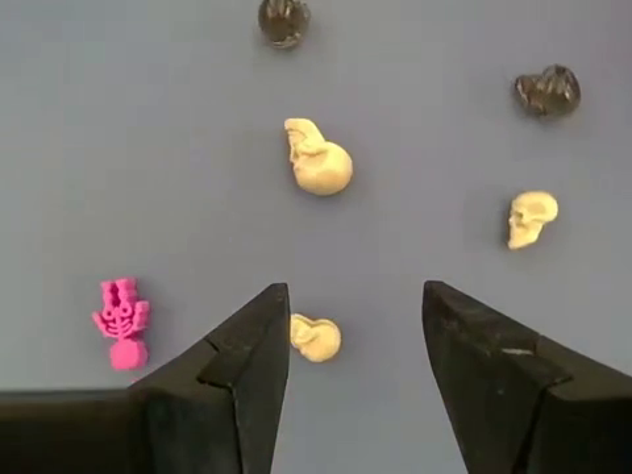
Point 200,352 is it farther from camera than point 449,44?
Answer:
no
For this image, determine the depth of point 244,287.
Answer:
0.171 m
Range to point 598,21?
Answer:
0.186 m
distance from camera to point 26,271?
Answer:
0.172 m
